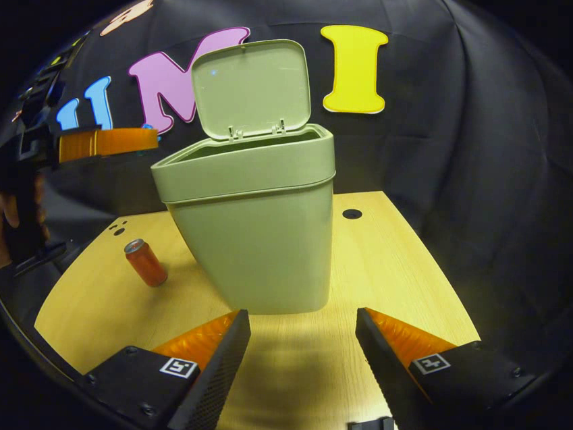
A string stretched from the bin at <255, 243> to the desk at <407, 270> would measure 12.4 in.
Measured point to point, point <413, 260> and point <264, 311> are 12.5 in apart.
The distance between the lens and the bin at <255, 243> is 9.4 in.
